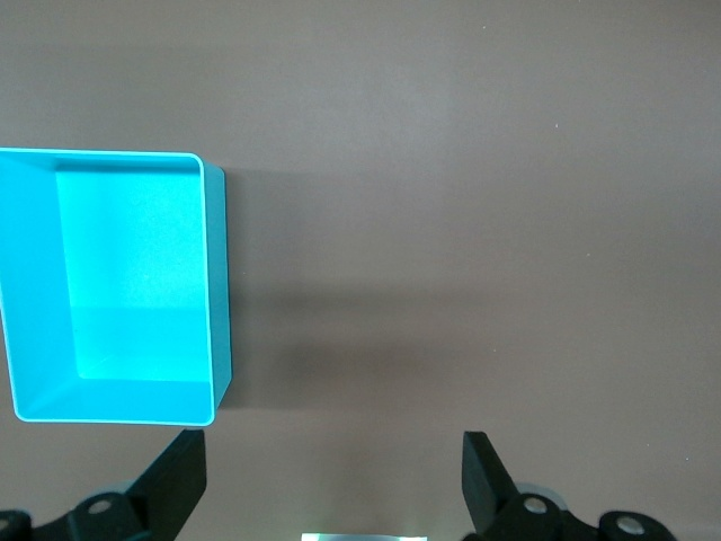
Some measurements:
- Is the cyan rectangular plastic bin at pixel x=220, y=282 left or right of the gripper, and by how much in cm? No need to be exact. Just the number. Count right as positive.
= -17
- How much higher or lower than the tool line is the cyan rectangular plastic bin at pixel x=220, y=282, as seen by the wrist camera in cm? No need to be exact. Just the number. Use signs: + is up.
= 2
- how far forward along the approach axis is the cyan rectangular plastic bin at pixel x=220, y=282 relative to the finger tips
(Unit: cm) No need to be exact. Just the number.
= 38
